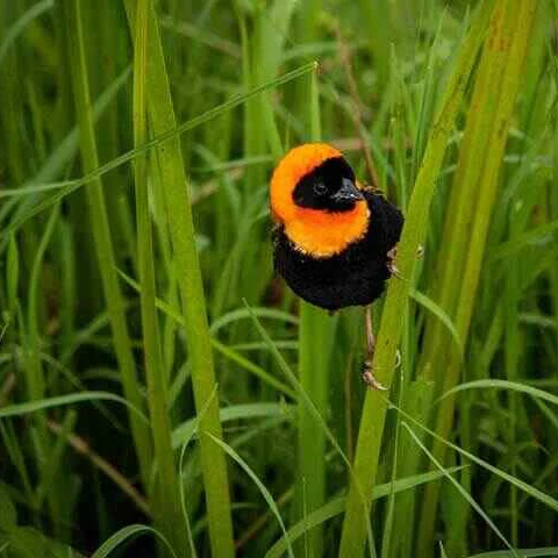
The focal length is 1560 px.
Give me the width of the orange and black bird at x=333, y=234, please. (in centimetres)
4.9 cm

camera to the orange and black bird at x=333, y=234 distance pls
(in centimetres)
58.3 cm

